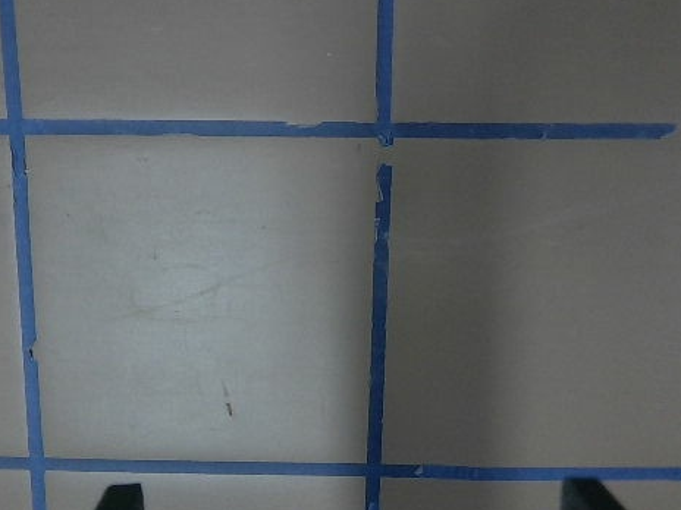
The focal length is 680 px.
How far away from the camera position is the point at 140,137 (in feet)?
1.429

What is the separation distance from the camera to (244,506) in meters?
0.492

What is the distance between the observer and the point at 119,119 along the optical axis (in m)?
0.433

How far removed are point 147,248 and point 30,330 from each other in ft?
0.336

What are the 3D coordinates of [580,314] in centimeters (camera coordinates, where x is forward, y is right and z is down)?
(47.3, 16.2, 4.0)

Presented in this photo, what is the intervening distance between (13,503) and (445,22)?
1.476ft

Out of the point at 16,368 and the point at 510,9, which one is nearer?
the point at 510,9

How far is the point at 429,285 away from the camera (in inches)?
18.27

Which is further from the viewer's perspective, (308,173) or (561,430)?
(561,430)

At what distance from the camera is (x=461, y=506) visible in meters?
0.498

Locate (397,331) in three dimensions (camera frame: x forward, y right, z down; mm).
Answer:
(470, 38, 53)

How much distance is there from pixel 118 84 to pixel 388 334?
9.60 inches

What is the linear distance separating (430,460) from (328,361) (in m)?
0.105

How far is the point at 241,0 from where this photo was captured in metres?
0.421

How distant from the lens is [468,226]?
457mm

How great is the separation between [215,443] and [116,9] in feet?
0.985

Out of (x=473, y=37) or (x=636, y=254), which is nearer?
(x=473, y=37)

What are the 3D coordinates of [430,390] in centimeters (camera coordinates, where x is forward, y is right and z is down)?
(48.0, 6.2, 9.5)

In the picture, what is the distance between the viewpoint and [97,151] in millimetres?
436

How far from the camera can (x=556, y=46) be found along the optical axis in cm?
43.6

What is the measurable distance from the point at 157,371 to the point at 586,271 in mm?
300
